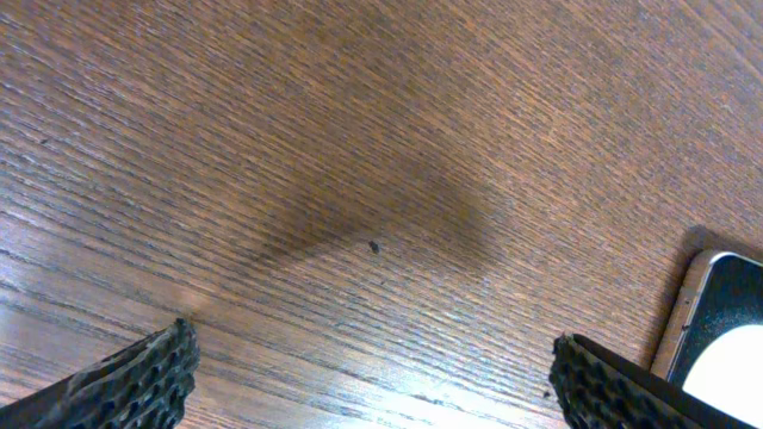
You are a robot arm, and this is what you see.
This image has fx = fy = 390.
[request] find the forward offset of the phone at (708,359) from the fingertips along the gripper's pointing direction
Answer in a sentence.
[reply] The axial distance from the jaws to the phone at (708,359) is 1.1 inches.
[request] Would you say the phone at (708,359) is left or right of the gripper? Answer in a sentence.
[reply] The phone at (708,359) lies to the gripper's right.
